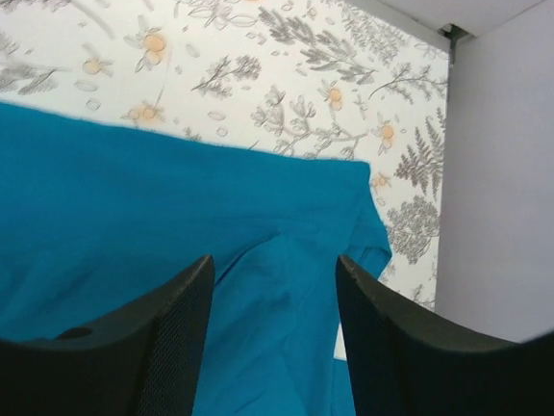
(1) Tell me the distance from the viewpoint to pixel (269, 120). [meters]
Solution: 0.272
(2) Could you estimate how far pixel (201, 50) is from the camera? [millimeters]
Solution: 254
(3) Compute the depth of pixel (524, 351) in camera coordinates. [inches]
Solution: 1.5
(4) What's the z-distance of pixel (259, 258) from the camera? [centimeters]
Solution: 24.9
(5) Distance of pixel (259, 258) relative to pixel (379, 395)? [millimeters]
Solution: 170
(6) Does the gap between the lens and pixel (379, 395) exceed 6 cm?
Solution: Yes
